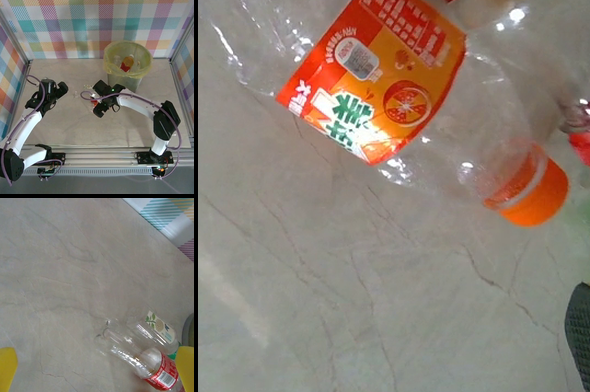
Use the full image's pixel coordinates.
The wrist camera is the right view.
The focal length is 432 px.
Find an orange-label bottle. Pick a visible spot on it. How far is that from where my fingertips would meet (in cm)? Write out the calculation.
Where the fingertips would meet: at (354, 309), depth ≈ 9.3 cm
Orange-label bottle: at (375, 92), depth ≈ 12.9 cm
Forward = object depth − fingertip depth = 12.9 − 9.3 = 3.6 cm
Right of the fingertips ≈ 0.7 cm
Down from the fingertips ≈ -5.1 cm
Distance = √(forward² + right² + down²) = √(3.6² + 0.7² + (-5.1)²) = 6.3 cm
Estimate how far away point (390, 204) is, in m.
0.192
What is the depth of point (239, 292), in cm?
19.3
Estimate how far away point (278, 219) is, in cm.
18.9
